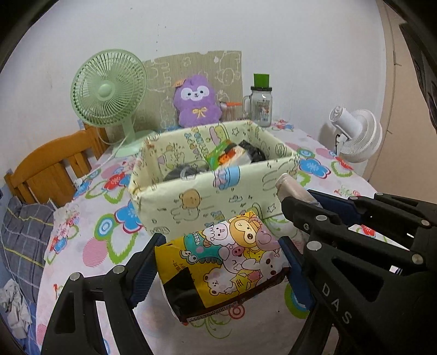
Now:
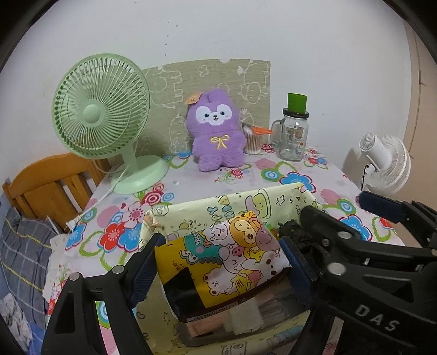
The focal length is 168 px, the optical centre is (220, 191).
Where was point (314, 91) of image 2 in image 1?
[282, 73]
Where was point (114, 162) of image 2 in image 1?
[113, 139]
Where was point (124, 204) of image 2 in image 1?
[124, 162]
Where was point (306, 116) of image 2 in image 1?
[269, 89]
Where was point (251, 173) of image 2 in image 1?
hidden
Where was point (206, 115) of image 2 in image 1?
[189, 94]
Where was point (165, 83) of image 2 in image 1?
[157, 72]
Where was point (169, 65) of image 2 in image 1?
[159, 58]
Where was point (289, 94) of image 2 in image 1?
[255, 74]
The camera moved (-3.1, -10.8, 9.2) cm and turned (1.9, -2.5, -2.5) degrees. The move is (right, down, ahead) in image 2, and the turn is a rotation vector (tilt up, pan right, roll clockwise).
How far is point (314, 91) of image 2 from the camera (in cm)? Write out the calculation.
In image 1: (282, 73)
Lens distortion: too large to triangulate
Depth by eye ≈ 44.3 cm
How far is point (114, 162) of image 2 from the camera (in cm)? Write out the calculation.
In image 1: (113, 139)
Lens distortion: too large to triangulate
Depth by eye ≈ 49.3 cm
